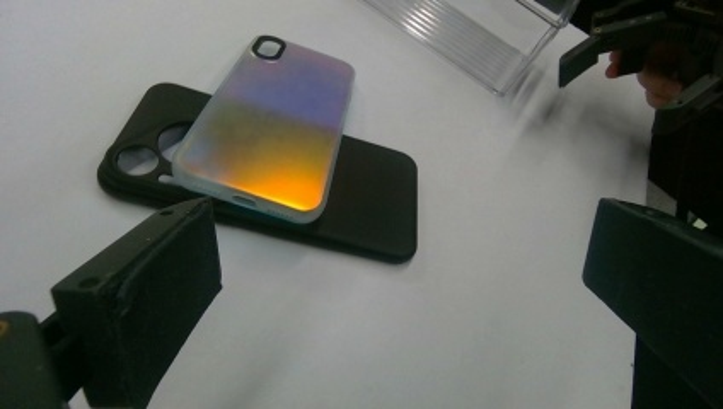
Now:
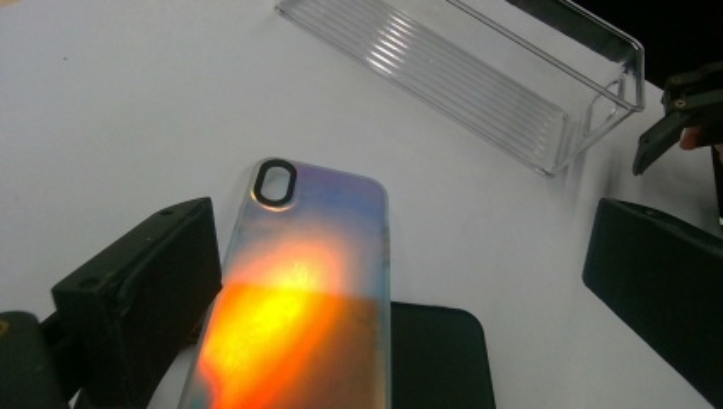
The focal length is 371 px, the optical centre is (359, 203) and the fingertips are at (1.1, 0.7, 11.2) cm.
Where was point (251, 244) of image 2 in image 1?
[245, 78]
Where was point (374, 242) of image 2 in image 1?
[337, 101]
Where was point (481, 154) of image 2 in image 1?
[441, 69]
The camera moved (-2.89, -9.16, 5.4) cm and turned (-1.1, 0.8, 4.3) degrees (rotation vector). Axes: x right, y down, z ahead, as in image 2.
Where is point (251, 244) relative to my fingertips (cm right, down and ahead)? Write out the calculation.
Match in image 1: (245, 78)
Lens distortion: small
With the camera's turn undone = (245, 78) rotated by (1.1, -0.8, -4.3) degrees = (229, 79)
Parallax in y = 79 - 244 = -165 px
Pixels from centre = 79 - 203 = -124 px
Depth = (focal length * move down - pixels from centre * move ahead) / parallax = (371 * (-9.16) - (-124) * 5.4) / (-165) = (-3398.36 - (-669.6)) / (-165) = -2728.76 / (-165) = 16.5 cm
Right of the camera = (x - centre x) * depth / focal length = (251 - 359) * 16.5 / 371 = -4.8 cm
Down from the camera = (y - centre y) * depth / focal length = (244 - 203) * 16.5 / 371 = 1.8 cm
Offset = (right, down, depth) - fingertips = (-4.8, 1.8, 16.5) - (1.1, 0.7, 11.2) = (-5.9, 1.1, 5.3) cm
If I closed now, would that point be between the fingertips? no
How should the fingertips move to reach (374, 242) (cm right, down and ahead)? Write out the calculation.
Match in image 1: (337, 101)
Lens distortion: small
With the camera's turn undone = (337, 101) rotated by (1.1, -0.8, -4.3) degrees = (324, 95)
Parallax in y = 95 - 242 = -147 px
Pixels from centre = 95 - 203 = -108 px
Depth = (focal length * move down - pixels from centre * move ahead) / parallax = (371 * (-9.16) - (-108) * 5.4) / (-147) = (-3398.36 - (-583.2)) / (-147) = -2815.16 / (-147) = 19.2 cm
Right of the camera = (x - centre x) * depth / focal length = (374 - 359) * 19.2 / 371 = 0.8 cm
Down from the camera = (y - centre y) * depth / focal length = (242 - 203) * 19.2 / 371 = 2.0 cm
Offset = (right, down, depth) - fingertips = (0.8, 2.0, 19.2) - (1.1, 0.7, 11.2) = (-0.3, 1.3, 8.0) cm
If I closed now, would that point be between the fingertips? no
